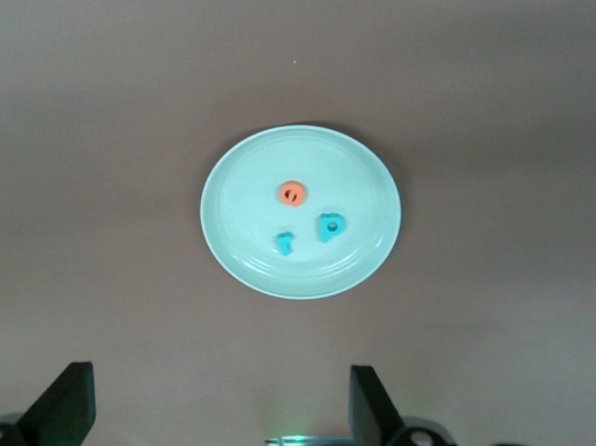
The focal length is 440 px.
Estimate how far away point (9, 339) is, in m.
0.61
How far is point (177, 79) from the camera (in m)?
0.41
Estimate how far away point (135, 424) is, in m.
0.67
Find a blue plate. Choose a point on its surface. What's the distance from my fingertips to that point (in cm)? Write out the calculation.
Where the fingertips would meet: pixel (226, 375), depth ≈ 16.4 cm
Blue plate: pixel (339, 235), depth ≈ 46.8 cm
Forward = object depth − fingertip depth = 46.8 − 16.4 = 30.4 cm
Right of the fingertips ≈ 10.0 cm
Down from the fingertips ≈ -3.8 cm
Straight-line distance = √(forward² + right² + down²) = √(30.4² + 10.0² + (-3.8)²) = 32.2 cm
